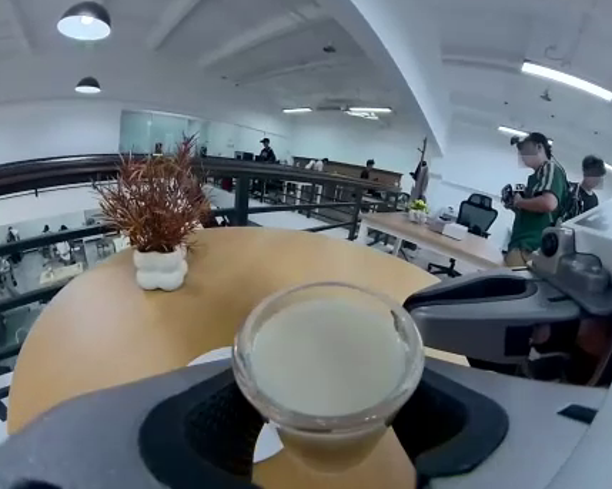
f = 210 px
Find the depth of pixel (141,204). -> The z-distance from the camera to pixel (141,204) is 0.29 m.
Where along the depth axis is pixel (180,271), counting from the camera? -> The camera is separated from pixel (180,271) by 0.40 m.
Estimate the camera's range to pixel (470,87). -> Pixel (470,87) sits 3.27 m from the camera.
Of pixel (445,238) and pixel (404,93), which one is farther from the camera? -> In terms of distance to the camera, between pixel (404,93) and pixel (445,238) the larger belongs to pixel (404,93).
